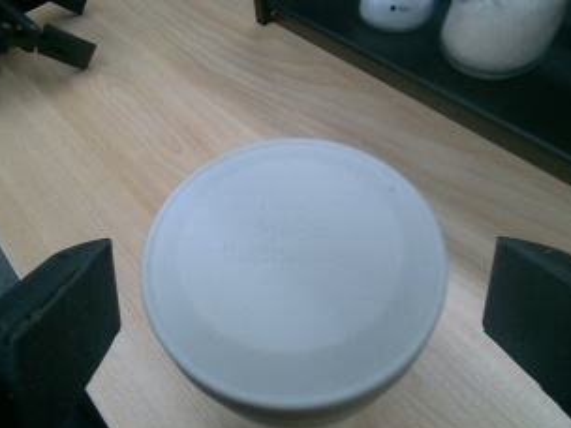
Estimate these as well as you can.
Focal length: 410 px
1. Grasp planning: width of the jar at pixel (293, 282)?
2.2 inches.
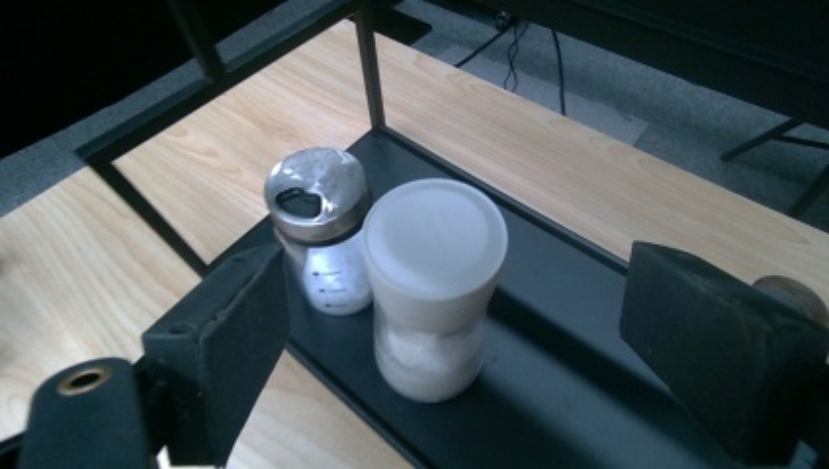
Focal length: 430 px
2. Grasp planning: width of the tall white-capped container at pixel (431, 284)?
1.8 inches.
